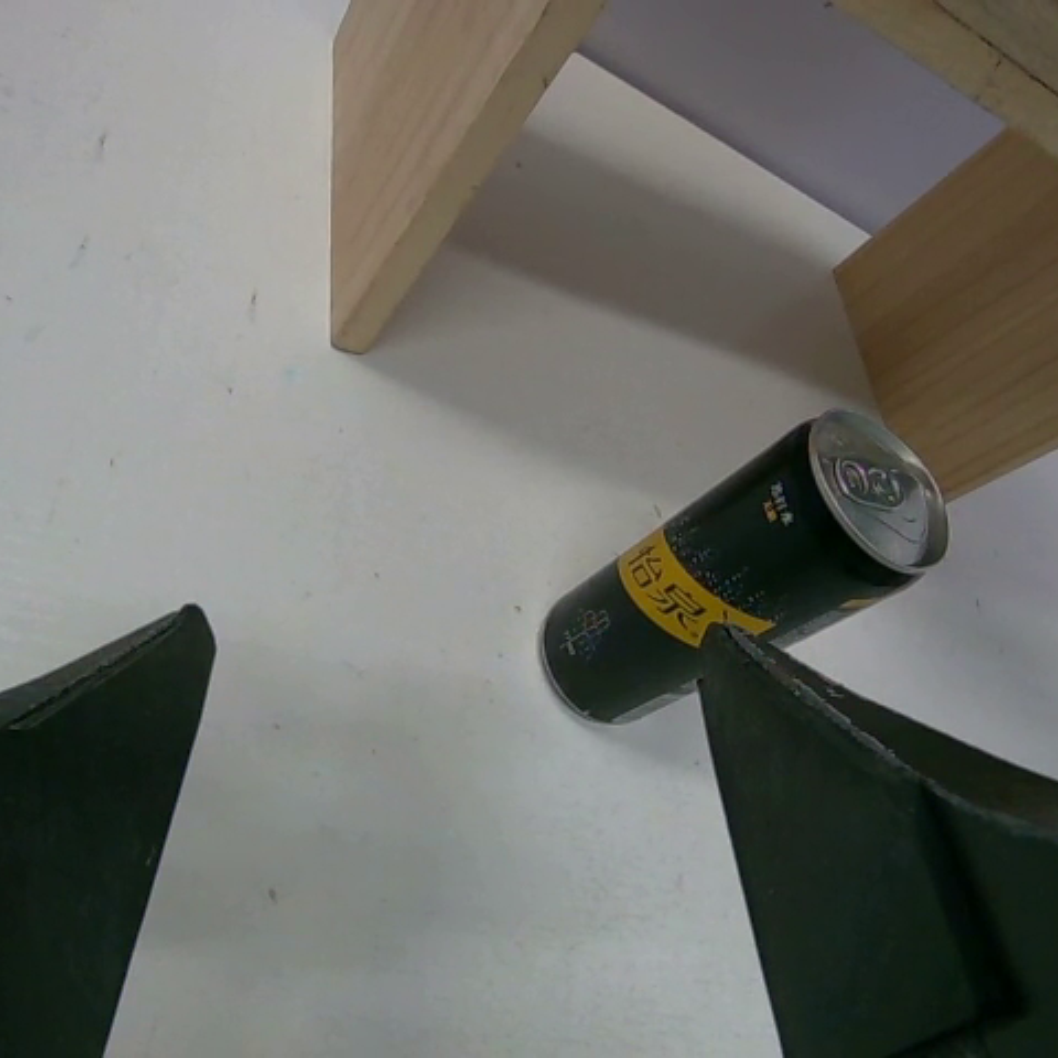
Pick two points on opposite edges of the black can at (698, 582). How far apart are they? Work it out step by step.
Real size ≈ 15.0 cm
Opposite edges: (543, 660), (926, 469)
Size in pixels = √((926 − 543)² + (660 − 469)²) = 428 px
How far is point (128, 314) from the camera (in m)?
0.314
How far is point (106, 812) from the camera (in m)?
0.109
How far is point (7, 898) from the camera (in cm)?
8.6
